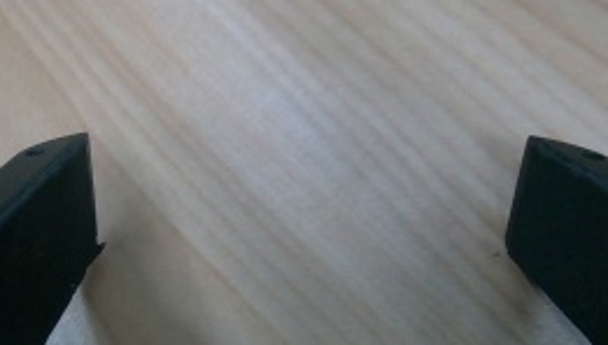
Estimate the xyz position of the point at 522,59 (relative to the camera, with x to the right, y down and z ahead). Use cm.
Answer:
(5.2, -2.7, 12.5)

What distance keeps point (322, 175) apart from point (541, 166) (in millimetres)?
42

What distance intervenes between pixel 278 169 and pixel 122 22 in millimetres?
58

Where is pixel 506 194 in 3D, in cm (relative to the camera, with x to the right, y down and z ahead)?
(4.2, 0.4, 11.0)

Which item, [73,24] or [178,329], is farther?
[73,24]

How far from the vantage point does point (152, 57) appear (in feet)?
0.393

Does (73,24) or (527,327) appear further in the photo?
(73,24)

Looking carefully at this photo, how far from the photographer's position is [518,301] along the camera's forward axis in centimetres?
10.1

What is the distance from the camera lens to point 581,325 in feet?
0.260

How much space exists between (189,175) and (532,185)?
65 mm

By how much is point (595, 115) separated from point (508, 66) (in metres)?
0.021

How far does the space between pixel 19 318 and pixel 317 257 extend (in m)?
0.055

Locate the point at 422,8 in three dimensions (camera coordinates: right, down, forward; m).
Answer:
(0.030, -0.042, 0.131)

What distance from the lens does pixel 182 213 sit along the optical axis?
0.104 meters

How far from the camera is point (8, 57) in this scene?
0.118 metres

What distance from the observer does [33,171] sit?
0.070 meters

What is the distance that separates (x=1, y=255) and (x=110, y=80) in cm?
6.6

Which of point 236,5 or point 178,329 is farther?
point 236,5

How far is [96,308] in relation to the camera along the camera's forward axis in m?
0.095

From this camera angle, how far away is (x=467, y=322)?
99 millimetres

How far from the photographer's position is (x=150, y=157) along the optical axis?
0.109 m
